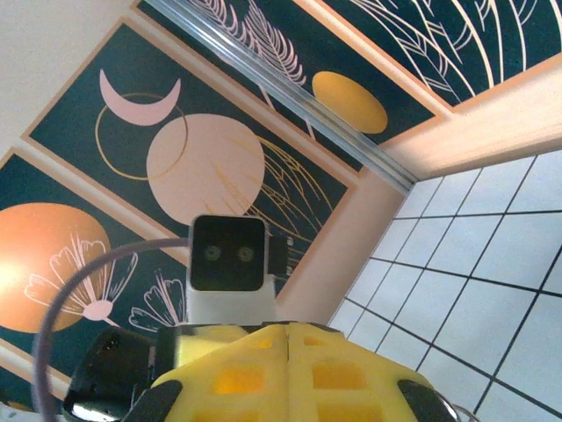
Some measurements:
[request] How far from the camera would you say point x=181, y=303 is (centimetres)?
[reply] ~73.2 cm
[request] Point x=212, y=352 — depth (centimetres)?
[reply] ~7.5 cm
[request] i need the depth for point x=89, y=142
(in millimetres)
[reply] ~710 mm
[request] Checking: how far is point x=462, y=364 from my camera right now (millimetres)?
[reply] ~379 mm
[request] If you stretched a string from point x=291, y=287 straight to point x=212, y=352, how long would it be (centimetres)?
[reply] ~71.0 cm
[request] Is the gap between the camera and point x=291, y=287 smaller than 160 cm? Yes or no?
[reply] yes
